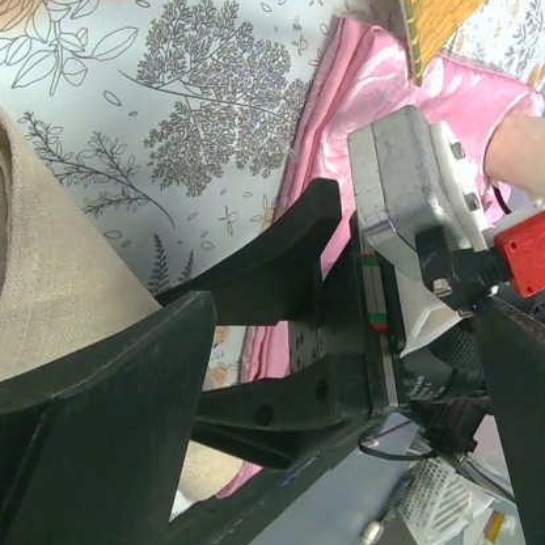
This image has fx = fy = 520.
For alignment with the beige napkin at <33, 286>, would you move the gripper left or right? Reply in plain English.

Horizontally, the beige napkin at <33, 286> is offset from the gripper to the left.

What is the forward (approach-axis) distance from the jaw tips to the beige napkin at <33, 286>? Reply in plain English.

To be level with the beige napkin at <33, 286>, the gripper must still advance 1.1 cm.

